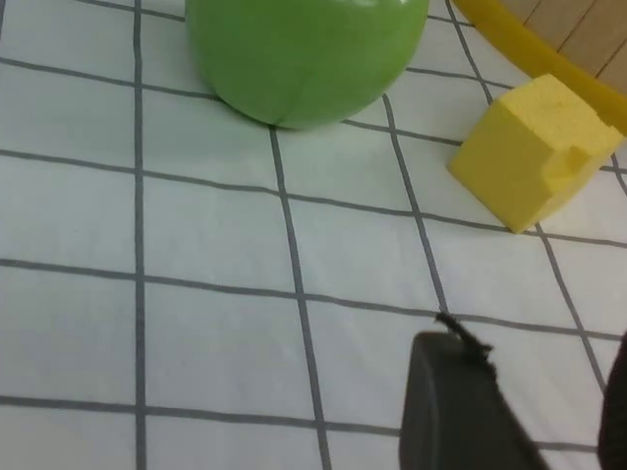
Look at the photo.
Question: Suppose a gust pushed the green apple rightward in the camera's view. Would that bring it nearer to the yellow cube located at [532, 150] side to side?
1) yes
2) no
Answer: 1) yes

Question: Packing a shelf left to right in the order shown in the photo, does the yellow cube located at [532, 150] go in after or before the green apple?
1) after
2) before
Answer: 1) after

